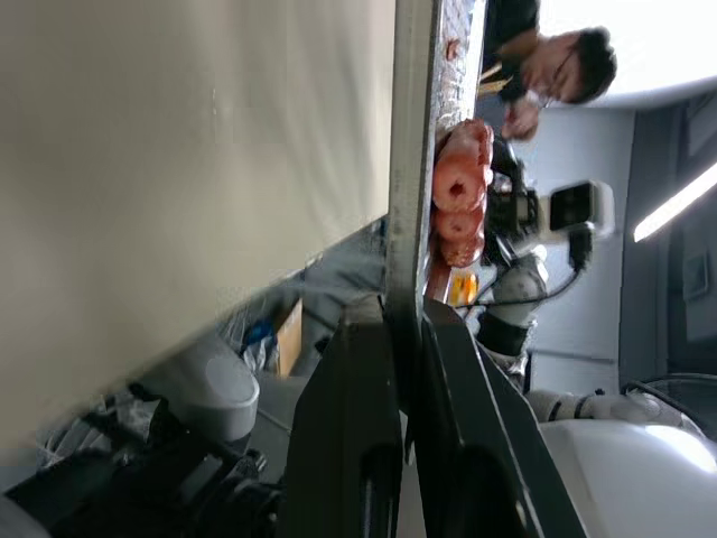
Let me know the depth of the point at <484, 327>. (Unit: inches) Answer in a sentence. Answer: The depth of the point at <484, 327> is 18.7 inches.
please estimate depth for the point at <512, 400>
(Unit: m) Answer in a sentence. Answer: From the viewpoint of this photo, the point at <512, 400> is 0.068 meters away.
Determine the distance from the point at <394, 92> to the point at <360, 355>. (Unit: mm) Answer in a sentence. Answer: The straight-line distance between the point at <394, 92> and the point at <360, 355> is 41 millimeters.
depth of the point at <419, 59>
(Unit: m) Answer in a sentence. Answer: The point at <419, 59> has a depth from the camera of 0.063 meters.
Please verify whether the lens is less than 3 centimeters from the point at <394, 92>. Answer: no
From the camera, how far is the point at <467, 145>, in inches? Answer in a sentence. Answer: From the lens, the point at <467, 145> is about 4.8 inches away.
